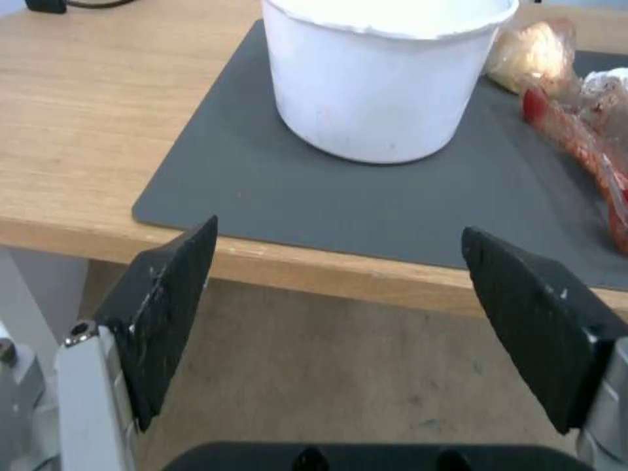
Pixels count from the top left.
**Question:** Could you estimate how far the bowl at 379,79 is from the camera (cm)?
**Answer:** Around 22 cm.

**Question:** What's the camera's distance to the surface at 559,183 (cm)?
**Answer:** The depth is 27 cm.

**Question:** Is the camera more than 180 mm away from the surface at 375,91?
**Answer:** Yes.

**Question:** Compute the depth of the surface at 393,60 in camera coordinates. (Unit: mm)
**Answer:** 212 mm, roughly.

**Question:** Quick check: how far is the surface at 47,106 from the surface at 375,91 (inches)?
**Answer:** I get 13 in.

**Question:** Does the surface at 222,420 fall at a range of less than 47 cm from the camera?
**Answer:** No.

